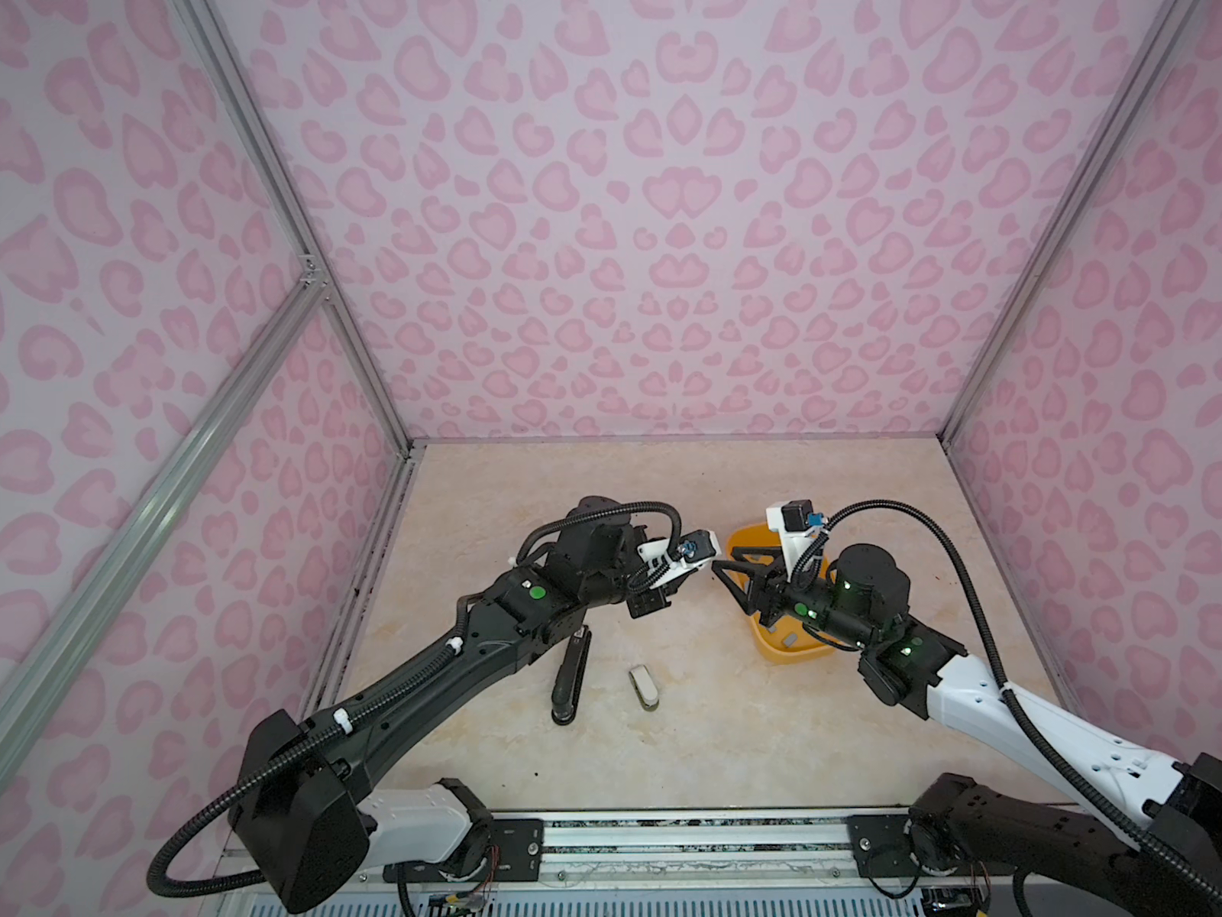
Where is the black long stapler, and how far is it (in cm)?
(570, 672), 86.8 cm
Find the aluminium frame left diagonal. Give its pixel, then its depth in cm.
(312, 287), 91.5 cm
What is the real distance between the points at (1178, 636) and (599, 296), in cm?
99.3
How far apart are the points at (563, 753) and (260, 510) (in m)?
0.569
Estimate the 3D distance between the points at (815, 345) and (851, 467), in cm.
27.3
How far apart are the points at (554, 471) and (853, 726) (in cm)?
72.2
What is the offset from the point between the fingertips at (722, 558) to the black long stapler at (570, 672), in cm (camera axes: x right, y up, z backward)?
-21.5, -18.7, -11.7
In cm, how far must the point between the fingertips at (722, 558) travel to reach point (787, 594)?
10.9
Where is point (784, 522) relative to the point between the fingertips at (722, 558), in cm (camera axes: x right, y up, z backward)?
6.0, 5.3, 8.9
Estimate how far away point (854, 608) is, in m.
0.601
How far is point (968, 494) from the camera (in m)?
1.194
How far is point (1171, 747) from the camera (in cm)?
76.3
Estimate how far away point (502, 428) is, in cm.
124.9
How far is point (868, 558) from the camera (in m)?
0.598
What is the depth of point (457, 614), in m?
0.517
